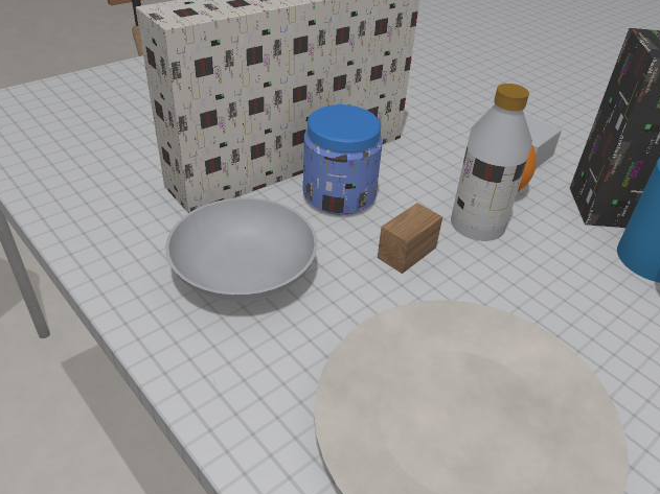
Prompt: Camera-to-plate located at (467, 418) range?
1. 0.467 meters 2. 0.777 meters
Response: 1. 0.467 meters

Prompt: How far into the scene is the bottle located at (493, 166), counting from the camera?
1. 0.984 meters 2. 0.579 meters
Response: 2. 0.579 meters

Prompt: How much distance separates the camera from the block located at (409, 237)?
1. 0.393 meters 2. 0.573 meters 3. 0.836 meters
Response: 2. 0.573 meters

